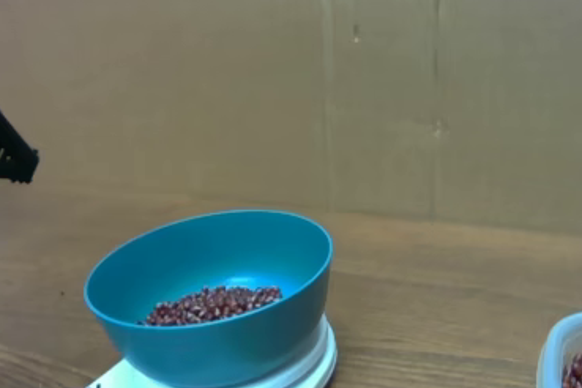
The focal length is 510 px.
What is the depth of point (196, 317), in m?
0.36
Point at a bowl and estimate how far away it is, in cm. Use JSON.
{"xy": [240, 248], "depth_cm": 43.6}
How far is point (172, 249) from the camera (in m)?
0.42
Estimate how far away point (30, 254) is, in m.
0.63
